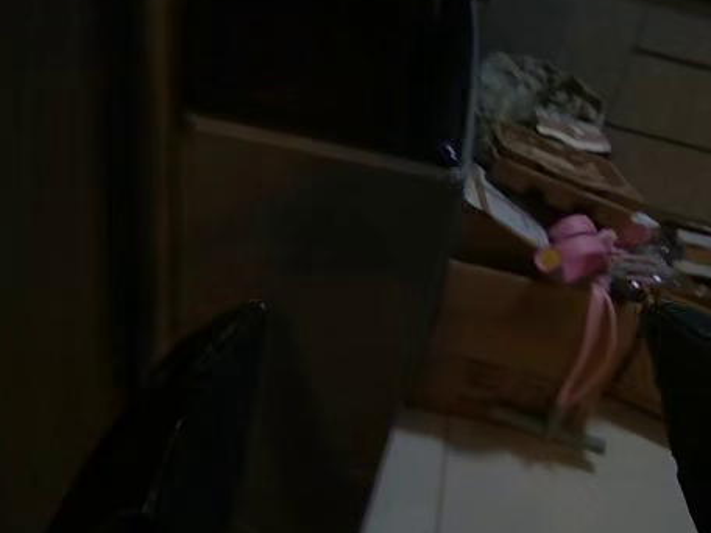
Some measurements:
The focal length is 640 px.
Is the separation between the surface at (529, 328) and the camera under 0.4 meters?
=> No
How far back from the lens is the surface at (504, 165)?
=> It's roughly 1.058 meters from the lens.
